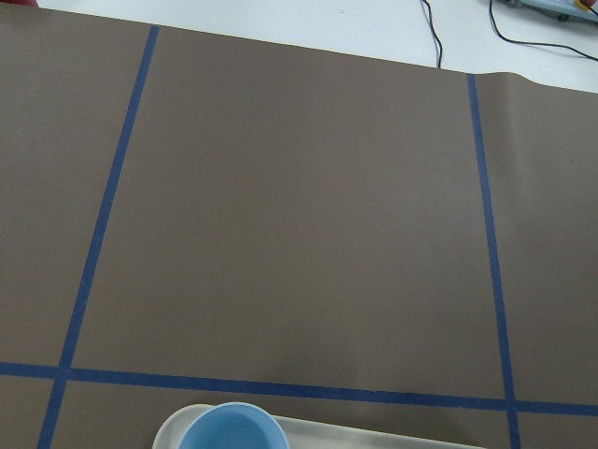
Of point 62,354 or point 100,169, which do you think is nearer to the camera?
point 62,354

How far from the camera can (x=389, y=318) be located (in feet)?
1.38

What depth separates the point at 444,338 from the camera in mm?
421

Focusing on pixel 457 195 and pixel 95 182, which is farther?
pixel 457 195

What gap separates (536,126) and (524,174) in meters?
0.08

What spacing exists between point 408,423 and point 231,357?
0.551 ft

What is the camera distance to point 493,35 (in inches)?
29.61

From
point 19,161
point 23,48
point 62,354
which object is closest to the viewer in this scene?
point 62,354

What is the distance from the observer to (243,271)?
419mm

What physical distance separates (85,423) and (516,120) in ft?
1.85

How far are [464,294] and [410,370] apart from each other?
10.0cm

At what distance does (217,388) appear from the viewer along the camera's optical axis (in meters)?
0.38

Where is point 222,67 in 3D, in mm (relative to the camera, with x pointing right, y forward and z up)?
(-90, 511, 187)

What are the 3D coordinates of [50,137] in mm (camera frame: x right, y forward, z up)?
(-255, 446, 92)

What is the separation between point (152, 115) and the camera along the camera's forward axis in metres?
0.47

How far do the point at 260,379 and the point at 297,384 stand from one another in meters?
0.03

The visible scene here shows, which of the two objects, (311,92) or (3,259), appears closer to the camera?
(3,259)

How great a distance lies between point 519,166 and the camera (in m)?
0.52

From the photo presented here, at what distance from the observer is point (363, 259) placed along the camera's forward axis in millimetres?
441

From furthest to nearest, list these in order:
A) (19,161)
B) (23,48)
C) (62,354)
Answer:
(23,48) > (19,161) > (62,354)

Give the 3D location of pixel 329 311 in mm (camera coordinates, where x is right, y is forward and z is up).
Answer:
(29, 415, -81)

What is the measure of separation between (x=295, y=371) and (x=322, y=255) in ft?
0.38

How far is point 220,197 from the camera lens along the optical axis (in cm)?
44.6
